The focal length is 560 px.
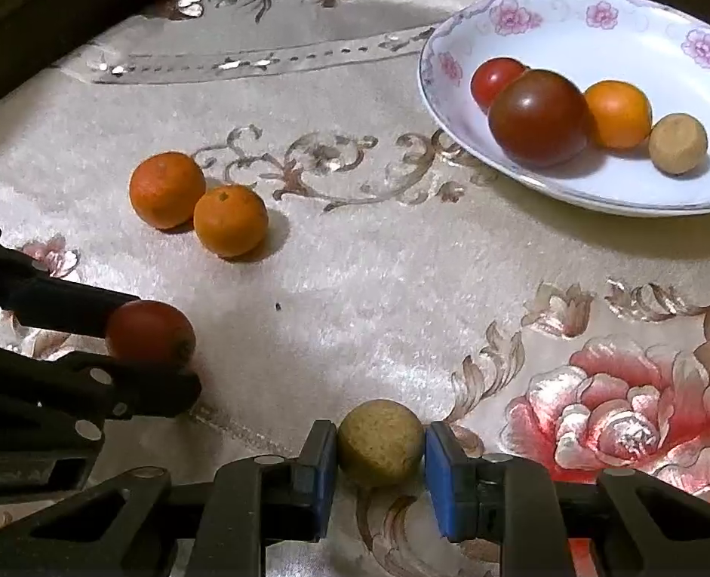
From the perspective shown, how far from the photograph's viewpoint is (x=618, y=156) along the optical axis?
0.739 feet

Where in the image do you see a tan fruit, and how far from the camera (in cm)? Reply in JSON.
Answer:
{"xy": [381, 441], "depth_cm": 13.5}

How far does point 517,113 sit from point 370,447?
14.3cm

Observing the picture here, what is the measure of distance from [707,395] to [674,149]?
0.340 ft

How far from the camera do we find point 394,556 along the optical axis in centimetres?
15.3

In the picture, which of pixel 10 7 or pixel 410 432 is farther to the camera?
pixel 10 7

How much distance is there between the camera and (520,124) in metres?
0.206

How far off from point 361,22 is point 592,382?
0.269 metres

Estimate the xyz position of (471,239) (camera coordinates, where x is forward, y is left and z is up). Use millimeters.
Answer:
(219, -47, 20)

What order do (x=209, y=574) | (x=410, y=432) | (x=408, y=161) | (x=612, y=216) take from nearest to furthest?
(x=209, y=574)
(x=410, y=432)
(x=612, y=216)
(x=408, y=161)

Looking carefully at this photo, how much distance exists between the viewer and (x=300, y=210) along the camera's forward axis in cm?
24.2

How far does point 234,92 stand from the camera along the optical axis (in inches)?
11.95

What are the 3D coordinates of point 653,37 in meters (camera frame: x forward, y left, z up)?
(0.258, -0.165, 0.143)

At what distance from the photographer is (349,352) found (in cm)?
19.7

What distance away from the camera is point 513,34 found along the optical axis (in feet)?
0.907

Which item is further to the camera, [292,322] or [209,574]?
[292,322]

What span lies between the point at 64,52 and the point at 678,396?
43.1 cm

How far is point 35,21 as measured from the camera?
322 millimetres
